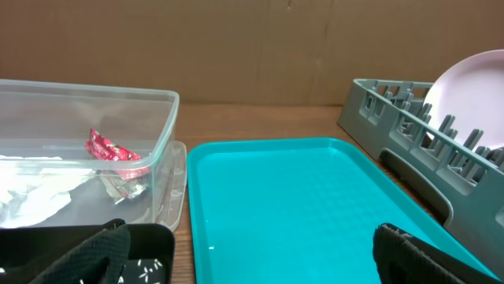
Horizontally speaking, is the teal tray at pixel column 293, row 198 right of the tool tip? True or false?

true

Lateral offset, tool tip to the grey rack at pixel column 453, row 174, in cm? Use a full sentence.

The off-center distance of the grey rack at pixel column 453, row 174 from the gripper centerline is 27.1 cm to the right.

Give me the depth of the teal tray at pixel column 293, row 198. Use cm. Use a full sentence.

In camera coordinates, the teal tray at pixel column 293, row 198 has a depth of 35.4 cm.

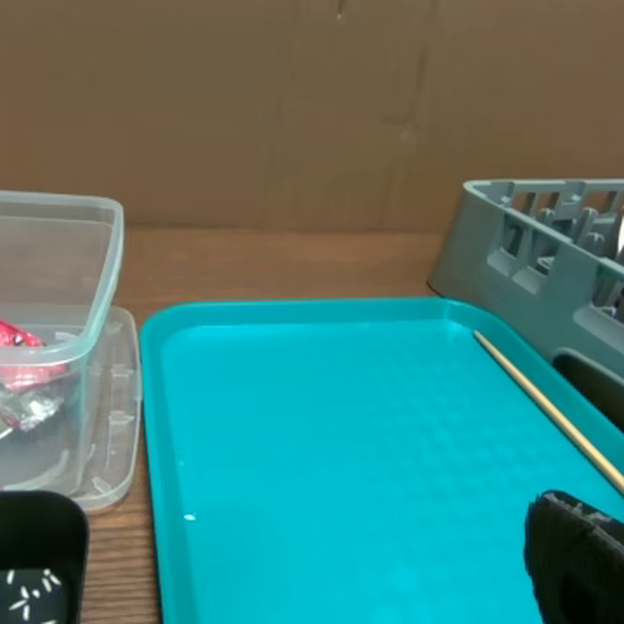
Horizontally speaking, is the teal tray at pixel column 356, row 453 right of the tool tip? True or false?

true

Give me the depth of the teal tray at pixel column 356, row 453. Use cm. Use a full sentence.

In camera coordinates, the teal tray at pixel column 356, row 453 has a depth of 34.2 cm.

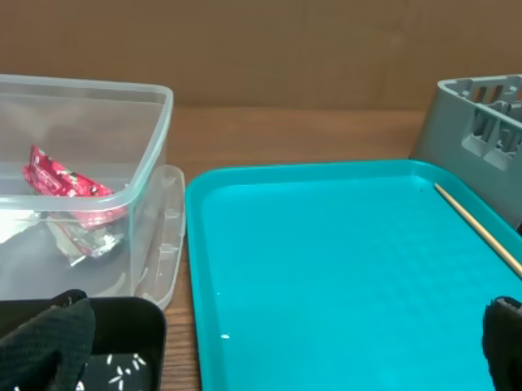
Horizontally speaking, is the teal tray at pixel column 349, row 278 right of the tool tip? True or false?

true

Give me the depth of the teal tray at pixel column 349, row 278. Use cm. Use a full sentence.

In camera coordinates, the teal tray at pixel column 349, row 278 has a depth of 33.1 cm.

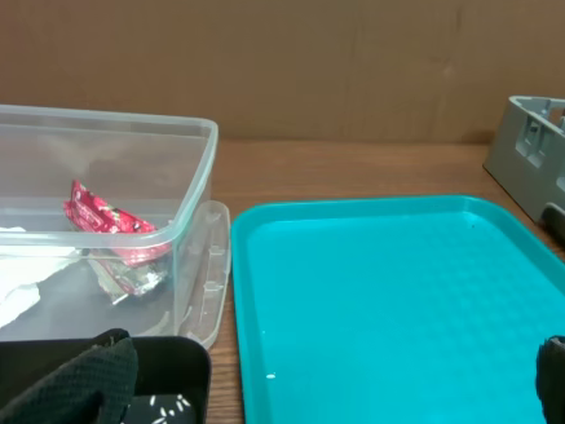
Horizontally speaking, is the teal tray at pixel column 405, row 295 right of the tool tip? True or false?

true

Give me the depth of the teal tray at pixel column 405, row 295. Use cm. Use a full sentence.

In camera coordinates, the teal tray at pixel column 405, row 295 has a depth of 35.3 cm.

